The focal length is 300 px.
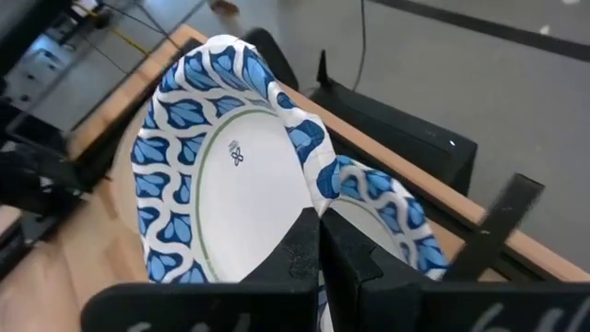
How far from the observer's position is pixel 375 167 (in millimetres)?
328

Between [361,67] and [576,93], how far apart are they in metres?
0.843

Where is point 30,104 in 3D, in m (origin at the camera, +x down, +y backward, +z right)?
(-0.614, -2.850, -2.522)

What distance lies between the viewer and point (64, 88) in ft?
9.019

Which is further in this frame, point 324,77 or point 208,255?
point 324,77

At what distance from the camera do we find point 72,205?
49.8 centimetres

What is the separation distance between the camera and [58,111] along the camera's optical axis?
2.594 metres

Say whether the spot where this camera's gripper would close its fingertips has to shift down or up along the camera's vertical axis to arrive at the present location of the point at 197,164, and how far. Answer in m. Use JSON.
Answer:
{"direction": "up", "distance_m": 0.021}

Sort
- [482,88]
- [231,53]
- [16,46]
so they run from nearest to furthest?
[231,53]
[16,46]
[482,88]

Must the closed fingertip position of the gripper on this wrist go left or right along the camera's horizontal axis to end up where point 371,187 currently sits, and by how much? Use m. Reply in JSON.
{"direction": "right", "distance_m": 0.047}

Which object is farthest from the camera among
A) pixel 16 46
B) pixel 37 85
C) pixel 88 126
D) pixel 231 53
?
pixel 37 85

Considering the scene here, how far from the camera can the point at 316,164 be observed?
4.13 inches

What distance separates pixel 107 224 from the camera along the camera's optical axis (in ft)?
1.524

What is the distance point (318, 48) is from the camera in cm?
169.6

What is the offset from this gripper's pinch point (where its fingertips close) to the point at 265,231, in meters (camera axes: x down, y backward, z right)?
(0.013, -0.043, -0.025)

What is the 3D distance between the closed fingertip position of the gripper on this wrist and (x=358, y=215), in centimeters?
14.4

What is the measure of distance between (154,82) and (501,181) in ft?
3.674

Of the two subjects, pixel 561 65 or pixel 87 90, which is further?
pixel 87 90

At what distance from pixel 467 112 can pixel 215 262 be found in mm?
1298

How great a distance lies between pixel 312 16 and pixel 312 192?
6.536ft

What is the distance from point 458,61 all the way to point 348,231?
4.969ft

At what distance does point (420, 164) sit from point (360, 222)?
0.496m

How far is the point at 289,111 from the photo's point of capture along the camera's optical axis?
11.3cm

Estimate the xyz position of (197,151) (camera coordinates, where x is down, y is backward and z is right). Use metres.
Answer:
(-0.010, -0.184, -0.059)

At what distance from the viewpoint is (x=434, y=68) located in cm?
135.0

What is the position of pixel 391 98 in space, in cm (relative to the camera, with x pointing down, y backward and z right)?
(-32.2, -136.7, 44.6)

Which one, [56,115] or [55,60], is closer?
[56,115]
